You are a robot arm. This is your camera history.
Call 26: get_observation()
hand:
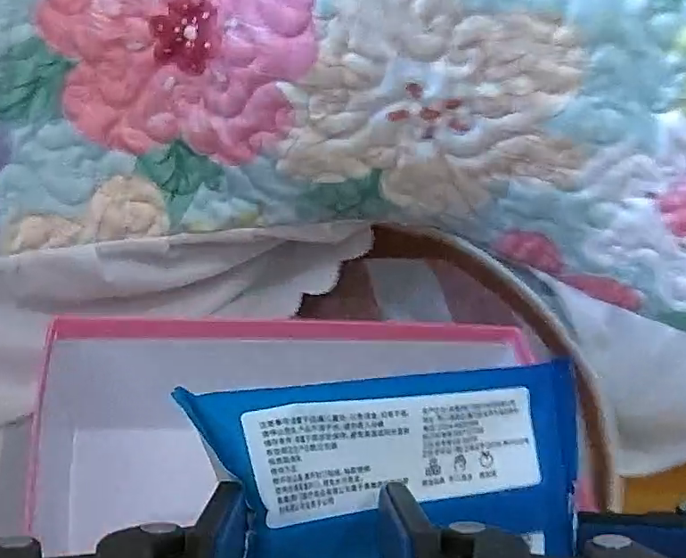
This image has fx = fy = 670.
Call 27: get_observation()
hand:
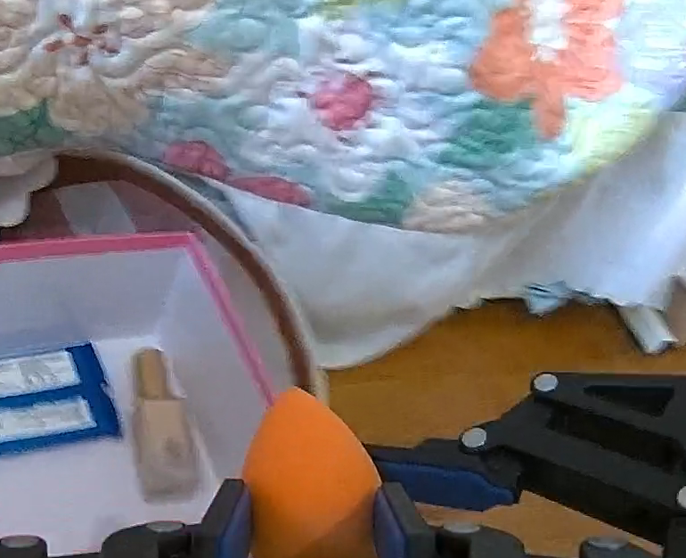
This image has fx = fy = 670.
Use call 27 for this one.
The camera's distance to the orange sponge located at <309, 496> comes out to fourteen centimetres.
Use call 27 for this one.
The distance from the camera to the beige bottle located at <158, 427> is forty-one centimetres.
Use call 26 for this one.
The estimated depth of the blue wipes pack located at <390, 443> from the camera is fifteen centimetres.
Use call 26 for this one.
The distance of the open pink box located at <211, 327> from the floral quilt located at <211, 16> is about sixteen centimetres.
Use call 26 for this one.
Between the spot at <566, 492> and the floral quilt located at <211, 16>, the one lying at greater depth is the floral quilt located at <211, 16>.
